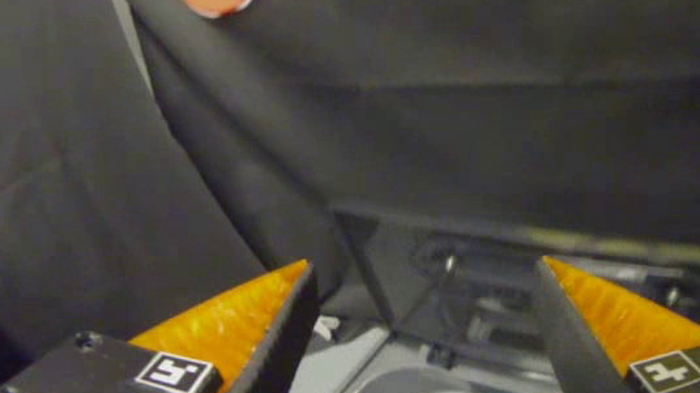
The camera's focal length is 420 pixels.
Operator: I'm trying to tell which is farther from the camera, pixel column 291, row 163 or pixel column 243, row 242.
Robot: pixel column 243, row 242
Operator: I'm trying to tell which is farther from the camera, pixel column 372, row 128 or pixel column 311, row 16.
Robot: pixel column 372, row 128
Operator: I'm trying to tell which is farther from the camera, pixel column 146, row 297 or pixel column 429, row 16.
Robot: pixel column 146, row 297
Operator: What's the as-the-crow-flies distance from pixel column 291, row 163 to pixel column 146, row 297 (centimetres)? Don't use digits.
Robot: sixty-four centimetres
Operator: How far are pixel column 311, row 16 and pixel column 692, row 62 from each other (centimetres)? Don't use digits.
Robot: fifty-four centimetres
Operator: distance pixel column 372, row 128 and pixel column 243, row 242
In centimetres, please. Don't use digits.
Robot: sixty-two centimetres
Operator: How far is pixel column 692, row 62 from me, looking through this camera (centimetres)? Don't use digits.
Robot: thirty-three centimetres
